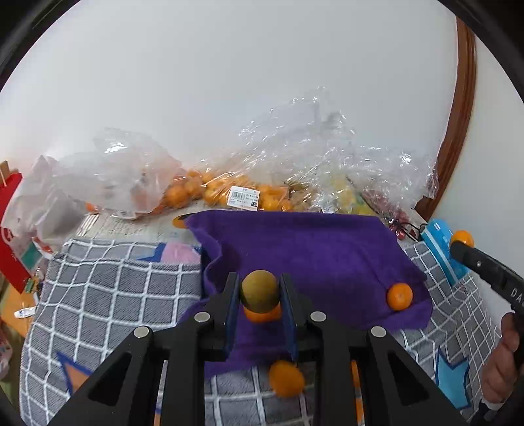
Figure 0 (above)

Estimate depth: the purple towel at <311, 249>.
31 cm.
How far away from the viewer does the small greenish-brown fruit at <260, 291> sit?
11 cm.
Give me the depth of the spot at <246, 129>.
31 cm.
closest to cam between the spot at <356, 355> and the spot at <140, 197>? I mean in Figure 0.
The spot at <356, 355>.
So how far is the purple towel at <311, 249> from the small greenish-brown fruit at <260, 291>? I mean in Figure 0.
22 cm.
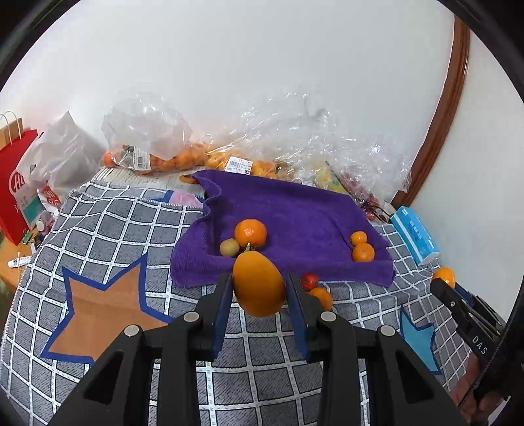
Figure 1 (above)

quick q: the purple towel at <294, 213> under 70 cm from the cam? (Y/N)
Y.
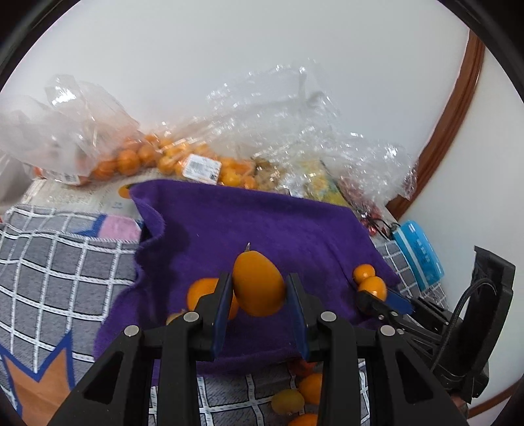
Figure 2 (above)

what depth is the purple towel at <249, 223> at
27 cm.
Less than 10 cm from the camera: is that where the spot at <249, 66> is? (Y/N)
N.
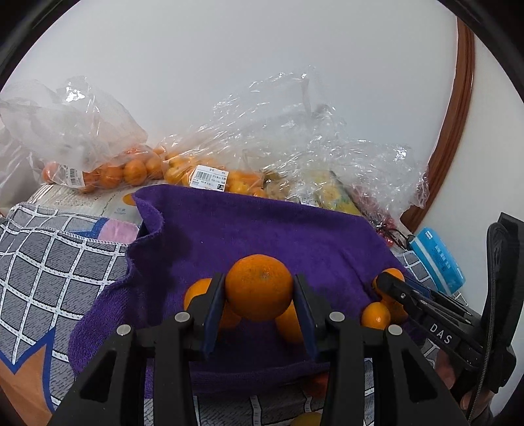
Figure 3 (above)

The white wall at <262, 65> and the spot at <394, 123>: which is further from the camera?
The spot at <394, 123>.
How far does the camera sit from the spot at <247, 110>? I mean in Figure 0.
34 cm.
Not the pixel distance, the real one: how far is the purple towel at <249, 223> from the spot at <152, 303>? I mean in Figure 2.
17 cm.
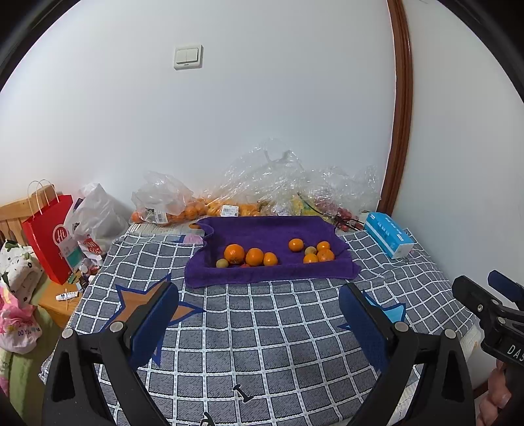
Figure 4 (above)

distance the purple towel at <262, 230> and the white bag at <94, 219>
53 cm.
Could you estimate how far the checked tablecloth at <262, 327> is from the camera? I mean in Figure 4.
30 cm.
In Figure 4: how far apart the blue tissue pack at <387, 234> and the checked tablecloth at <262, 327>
42 cm.
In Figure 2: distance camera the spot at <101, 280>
15 cm.
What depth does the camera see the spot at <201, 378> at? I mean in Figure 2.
13 cm.
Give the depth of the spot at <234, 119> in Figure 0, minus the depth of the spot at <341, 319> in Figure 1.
27 cm.
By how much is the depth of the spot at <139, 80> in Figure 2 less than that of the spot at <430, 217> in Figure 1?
31 cm.
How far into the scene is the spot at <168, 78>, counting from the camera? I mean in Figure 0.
27 cm.
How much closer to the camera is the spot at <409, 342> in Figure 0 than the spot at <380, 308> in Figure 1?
6 cm.
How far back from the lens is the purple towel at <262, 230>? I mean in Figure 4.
55 cm.
